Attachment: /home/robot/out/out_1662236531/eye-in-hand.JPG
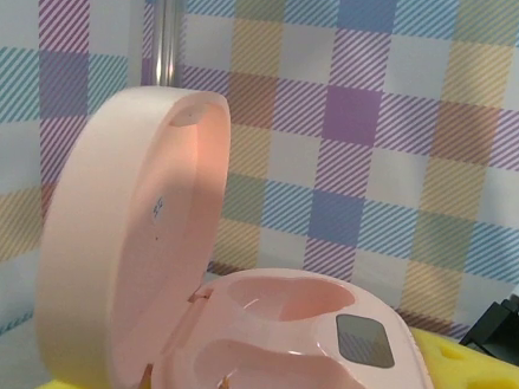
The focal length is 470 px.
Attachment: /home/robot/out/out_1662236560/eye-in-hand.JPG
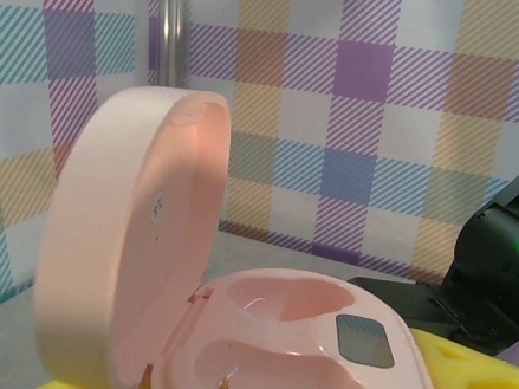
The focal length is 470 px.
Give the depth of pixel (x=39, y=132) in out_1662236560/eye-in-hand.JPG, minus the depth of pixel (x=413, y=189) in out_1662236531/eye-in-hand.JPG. -11.0cm.
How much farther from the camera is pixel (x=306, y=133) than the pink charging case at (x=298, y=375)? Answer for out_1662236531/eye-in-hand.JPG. 71.0cm.
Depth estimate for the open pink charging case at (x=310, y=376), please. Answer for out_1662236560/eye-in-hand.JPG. 6.8cm.
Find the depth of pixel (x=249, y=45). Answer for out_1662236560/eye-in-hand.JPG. 78.5cm.
